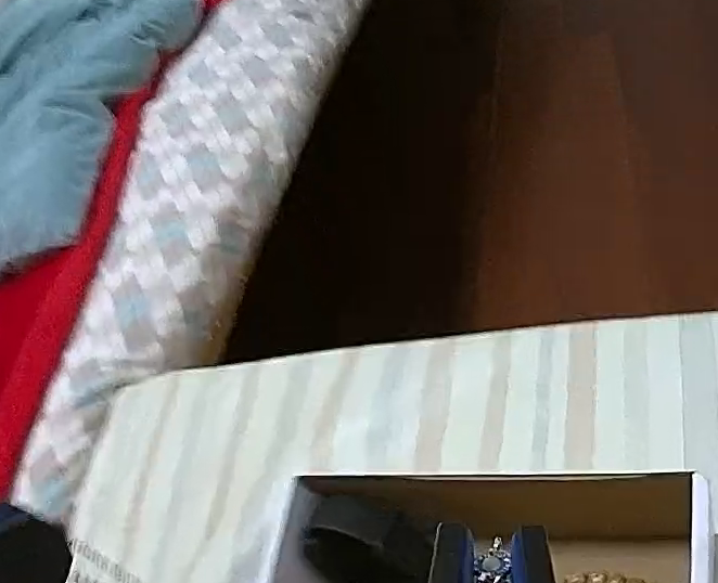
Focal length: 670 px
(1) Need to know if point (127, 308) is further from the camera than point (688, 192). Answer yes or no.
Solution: No
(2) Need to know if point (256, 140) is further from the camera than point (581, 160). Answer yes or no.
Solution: No
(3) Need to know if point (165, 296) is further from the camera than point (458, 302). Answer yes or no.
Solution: No
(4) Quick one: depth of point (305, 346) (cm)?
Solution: 112.0 cm
